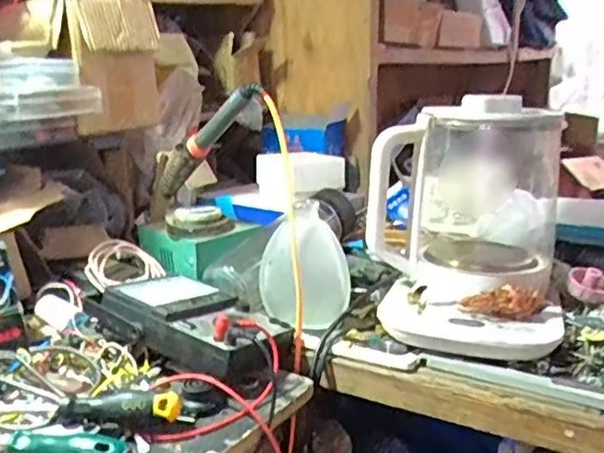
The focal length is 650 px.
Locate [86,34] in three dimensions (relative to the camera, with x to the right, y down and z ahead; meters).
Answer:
(-0.240, -0.215, 0.721)

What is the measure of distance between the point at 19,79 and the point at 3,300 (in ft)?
0.75

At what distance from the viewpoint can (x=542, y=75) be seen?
6.366ft

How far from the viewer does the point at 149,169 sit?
2.857 feet

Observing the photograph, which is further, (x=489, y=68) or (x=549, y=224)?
(x=489, y=68)

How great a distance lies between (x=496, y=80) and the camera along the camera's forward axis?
5.863 feet

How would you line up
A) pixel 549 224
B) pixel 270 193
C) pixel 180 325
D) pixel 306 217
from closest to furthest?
pixel 180 325 < pixel 306 217 < pixel 549 224 < pixel 270 193

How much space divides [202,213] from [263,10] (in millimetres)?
564

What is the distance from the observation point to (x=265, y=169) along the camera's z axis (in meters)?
0.93

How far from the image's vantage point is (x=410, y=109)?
1.84 m

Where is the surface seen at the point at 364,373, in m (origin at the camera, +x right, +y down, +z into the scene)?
(0.058, 0.138, 0.613)

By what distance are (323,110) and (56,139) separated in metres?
0.59

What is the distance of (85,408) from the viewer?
20.30 inches

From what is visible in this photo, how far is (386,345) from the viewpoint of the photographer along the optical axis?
623 millimetres

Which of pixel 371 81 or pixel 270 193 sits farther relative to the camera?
pixel 371 81

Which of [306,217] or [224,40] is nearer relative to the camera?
[306,217]

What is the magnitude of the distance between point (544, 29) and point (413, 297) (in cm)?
138.5

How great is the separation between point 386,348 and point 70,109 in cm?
42.2

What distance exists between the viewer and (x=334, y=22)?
3.649 ft

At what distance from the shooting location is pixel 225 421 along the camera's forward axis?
53.4 centimetres

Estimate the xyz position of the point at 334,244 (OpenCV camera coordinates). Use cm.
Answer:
(3.3, 1.8, 66.0)

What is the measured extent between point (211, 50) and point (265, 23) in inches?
5.39

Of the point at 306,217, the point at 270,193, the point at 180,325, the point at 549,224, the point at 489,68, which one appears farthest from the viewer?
the point at 489,68
